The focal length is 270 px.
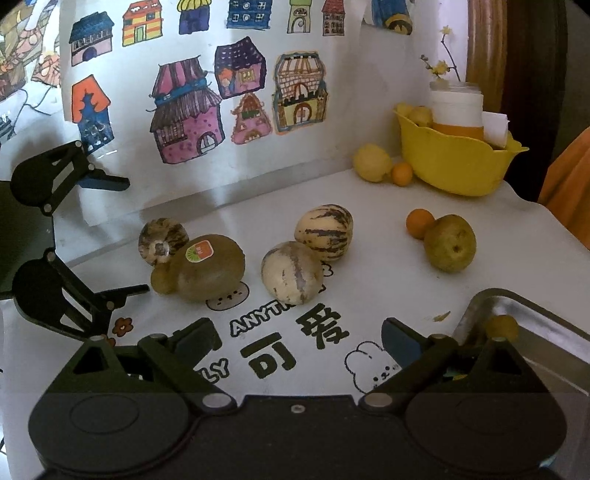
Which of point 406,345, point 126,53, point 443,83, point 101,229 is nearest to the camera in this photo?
point 406,345

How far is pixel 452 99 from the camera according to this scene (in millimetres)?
285

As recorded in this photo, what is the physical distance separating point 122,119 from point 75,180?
8.2 centimetres

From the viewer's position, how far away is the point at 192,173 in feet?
0.92

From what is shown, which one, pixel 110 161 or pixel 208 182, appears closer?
pixel 110 161

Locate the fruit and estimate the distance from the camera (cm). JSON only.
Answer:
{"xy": [419, 115], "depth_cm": 35.7}

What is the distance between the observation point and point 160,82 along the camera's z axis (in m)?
0.21

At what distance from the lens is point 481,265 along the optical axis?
0.24m

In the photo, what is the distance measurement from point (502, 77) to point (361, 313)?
46.7cm

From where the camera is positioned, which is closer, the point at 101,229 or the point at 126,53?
the point at 126,53

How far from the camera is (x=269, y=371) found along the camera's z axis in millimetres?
176

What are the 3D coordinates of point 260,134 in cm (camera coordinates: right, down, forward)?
(-4.4, -13.8, 29.7)

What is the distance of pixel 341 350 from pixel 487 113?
15.59 inches

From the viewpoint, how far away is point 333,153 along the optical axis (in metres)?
0.38

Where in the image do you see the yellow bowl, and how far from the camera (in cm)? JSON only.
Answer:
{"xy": [457, 166], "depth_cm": 30.4}

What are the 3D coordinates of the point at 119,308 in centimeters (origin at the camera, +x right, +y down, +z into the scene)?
(-16.5, 5.0, 21.4)

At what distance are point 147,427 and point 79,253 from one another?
0.32 meters

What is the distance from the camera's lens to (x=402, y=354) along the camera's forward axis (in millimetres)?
107

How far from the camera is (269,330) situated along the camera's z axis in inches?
7.95
